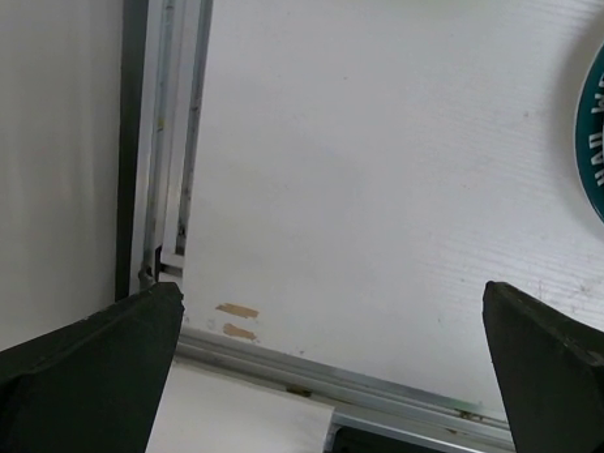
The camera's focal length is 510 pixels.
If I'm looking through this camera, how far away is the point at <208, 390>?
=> 41 cm
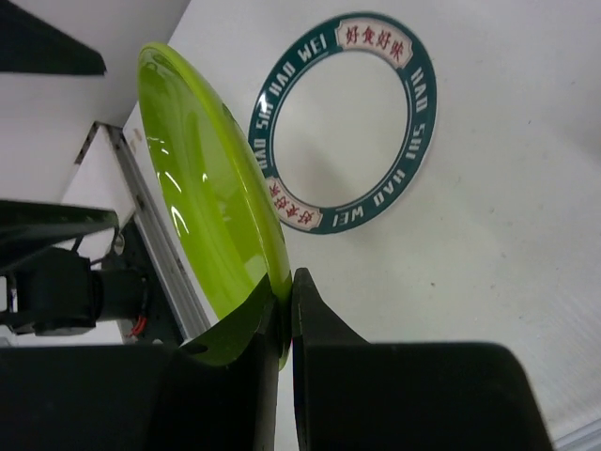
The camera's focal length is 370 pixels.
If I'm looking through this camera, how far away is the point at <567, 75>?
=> 22 cm
